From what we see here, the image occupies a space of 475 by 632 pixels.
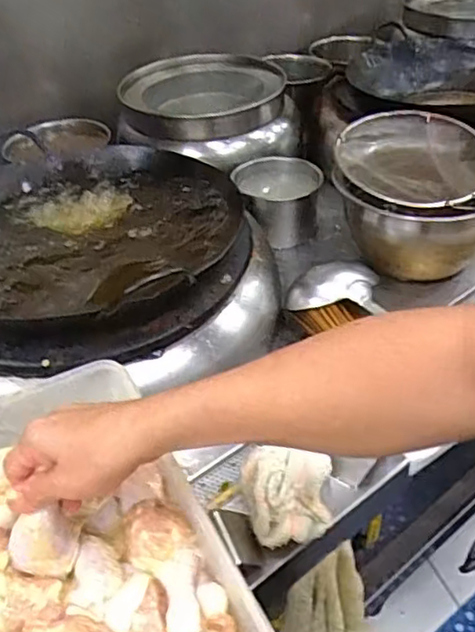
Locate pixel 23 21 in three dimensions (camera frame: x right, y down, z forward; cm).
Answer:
(-43.5, -59.7, 120.7)

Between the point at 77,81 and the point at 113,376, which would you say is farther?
the point at 77,81

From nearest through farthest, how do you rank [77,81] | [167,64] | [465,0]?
[167,64]
[77,81]
[465,0]

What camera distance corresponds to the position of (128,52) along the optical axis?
4.353 feet

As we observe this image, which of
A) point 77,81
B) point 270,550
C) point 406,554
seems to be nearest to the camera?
point 270,550

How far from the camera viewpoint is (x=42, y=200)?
921mm

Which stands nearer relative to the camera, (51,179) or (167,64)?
(51,179)

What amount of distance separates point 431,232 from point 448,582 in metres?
0.858

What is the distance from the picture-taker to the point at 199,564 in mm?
490

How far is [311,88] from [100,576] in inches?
42.25

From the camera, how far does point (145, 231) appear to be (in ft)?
2.728

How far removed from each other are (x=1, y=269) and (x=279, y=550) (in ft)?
1.612

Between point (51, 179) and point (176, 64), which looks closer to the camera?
point (51, 179)

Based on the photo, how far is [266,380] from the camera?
39.6 centimetres

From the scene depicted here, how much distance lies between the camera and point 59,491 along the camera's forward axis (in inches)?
17.36

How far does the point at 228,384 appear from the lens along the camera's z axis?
40.5cm

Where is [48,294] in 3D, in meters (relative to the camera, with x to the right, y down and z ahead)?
(-0.225, -0.026, 0.727)

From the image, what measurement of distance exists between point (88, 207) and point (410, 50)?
82.2cm

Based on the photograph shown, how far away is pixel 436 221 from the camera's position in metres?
0.816

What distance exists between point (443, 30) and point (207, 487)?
1.258 m

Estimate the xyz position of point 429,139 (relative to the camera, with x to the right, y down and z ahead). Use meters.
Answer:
(0.317, -0.293, 0.991)

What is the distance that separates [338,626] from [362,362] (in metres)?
0.414

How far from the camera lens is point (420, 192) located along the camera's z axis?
90.5cm
